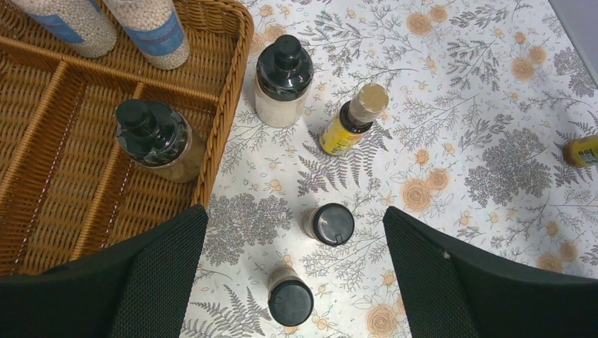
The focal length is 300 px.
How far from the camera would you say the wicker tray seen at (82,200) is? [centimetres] approximately 35.3 centimetres
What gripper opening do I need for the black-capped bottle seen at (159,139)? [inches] approximately 2.3 inches
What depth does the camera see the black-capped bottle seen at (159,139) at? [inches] approximately 10.4 inches
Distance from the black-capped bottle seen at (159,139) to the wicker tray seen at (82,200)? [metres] approximately 0.173 metres
